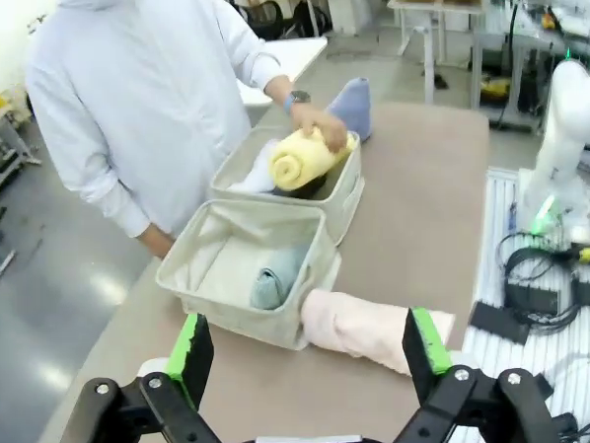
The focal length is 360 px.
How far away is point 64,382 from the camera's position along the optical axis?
5.191 ft

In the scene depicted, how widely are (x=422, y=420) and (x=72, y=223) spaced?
9.909 ft

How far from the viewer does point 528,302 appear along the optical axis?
2.229 feet

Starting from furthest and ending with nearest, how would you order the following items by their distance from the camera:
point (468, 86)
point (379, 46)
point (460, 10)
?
point (379, 46), point (468, 86), point (460, 10)

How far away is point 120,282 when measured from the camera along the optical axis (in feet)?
6.53

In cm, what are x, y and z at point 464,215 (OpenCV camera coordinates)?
(36.7, -1.3, 71.8)

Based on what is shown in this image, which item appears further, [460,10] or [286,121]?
[460,10]

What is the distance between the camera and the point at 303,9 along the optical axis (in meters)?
3.56

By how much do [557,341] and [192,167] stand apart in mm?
920

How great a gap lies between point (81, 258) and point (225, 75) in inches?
80.72

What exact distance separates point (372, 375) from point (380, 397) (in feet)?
0.13

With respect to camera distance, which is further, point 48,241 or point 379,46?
point 379,46

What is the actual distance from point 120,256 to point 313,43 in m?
1.72

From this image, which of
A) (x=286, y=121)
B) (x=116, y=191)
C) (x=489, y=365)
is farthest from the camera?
(x=286, y=121)

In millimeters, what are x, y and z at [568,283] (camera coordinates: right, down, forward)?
(670, 152, 684)

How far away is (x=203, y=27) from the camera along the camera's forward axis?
2.239 ft

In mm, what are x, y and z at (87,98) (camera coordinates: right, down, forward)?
(-394, -234, 570)

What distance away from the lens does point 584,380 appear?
1.745 ft

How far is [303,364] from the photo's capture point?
1.928ft

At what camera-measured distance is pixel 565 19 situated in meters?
1.56

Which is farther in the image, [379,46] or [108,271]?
[379,46]

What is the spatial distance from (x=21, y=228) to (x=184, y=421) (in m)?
3.66

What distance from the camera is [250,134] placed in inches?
33.36
